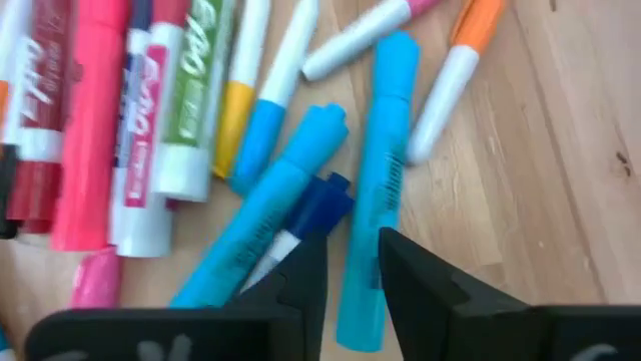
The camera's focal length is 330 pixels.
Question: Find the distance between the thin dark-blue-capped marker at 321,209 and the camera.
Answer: Approximately 12.0 cm.

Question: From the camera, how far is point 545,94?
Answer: The camera is 13.7 cm from point 545,94.

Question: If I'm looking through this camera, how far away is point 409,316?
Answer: I'd say 7.8 cm.

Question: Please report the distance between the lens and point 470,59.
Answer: Somewhere near 12.9 cm.

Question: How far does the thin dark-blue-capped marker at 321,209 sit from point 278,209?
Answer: Around 1.6 cm.

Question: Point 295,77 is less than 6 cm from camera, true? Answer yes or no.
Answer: no

